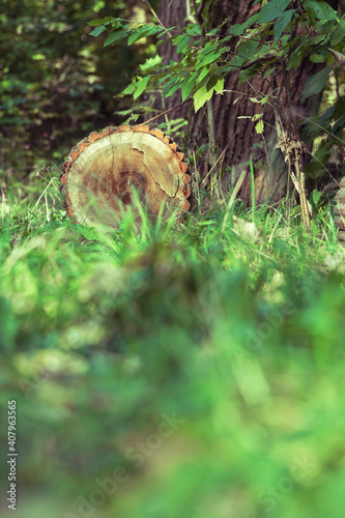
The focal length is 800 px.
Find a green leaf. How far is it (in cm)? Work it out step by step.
Pixel: (316, 83)
Edge pixels: (302, 99), (331, 66)
Apparent size = √((331 − 302)² + (99 − 66)²) = 44 px
Physical size ≈ 11.6 cm
Distance = focal length × physical size ÷ apparent size = 800 × 11.6 ÷ 44 = 210.9 cm
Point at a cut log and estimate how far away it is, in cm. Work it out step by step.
Pixel: (124, 176)
Edge pixels: (60, 183), (187, 169)
Apparent size = √((187 − 60)² + (183 − 169)²) = 128 px
Physical size ≈ 35.0 cm
Distance = focal length × physical size ÷ apparent size = 800 × 35.0 ÷ 128 = 218.8 cm
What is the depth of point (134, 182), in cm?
220.3
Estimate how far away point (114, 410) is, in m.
1.206
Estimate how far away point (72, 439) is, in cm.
119.4
